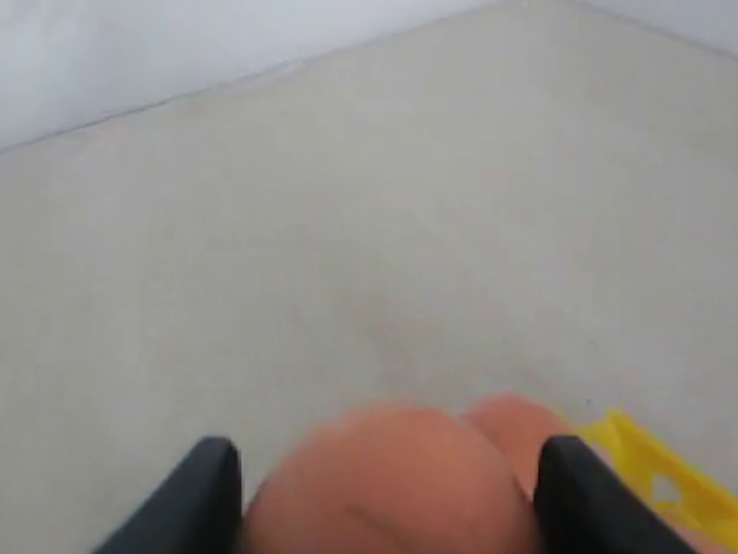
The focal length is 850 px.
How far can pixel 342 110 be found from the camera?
59.7 centimetres

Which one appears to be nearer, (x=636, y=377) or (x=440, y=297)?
(x=636, y=377)

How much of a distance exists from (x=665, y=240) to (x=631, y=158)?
0.085 metres

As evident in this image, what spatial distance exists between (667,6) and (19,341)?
1.534ft

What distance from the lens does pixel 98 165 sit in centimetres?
59.5

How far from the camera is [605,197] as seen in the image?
0.430 meters

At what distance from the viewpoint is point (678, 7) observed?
58.3 cm

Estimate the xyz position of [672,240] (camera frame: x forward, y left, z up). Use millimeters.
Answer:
(386, -138, 17)

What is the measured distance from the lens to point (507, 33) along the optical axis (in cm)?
66.7

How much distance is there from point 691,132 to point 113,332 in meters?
0.323

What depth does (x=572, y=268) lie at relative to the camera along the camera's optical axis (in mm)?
382

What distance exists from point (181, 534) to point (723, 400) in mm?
250

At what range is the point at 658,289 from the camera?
0.357 m

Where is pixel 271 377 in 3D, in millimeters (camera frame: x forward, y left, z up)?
(358, 40, -42)

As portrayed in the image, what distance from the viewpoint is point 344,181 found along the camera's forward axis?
0.502m

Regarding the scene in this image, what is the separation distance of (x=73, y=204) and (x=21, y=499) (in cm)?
26.2

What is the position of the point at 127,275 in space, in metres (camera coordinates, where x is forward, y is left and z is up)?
(0.457, 0.127, 0.001)

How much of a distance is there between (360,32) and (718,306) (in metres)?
0.447

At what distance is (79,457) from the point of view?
34.0cm

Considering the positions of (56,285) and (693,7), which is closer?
(56,285)

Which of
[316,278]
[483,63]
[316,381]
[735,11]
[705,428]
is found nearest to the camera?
[705,428]

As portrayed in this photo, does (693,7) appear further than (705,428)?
Yes

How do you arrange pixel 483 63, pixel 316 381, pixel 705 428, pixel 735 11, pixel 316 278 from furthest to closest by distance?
pixel 483 63 → pixel 735 11 → pixel 316 278 → pixel 316 381 → pixel 705 428
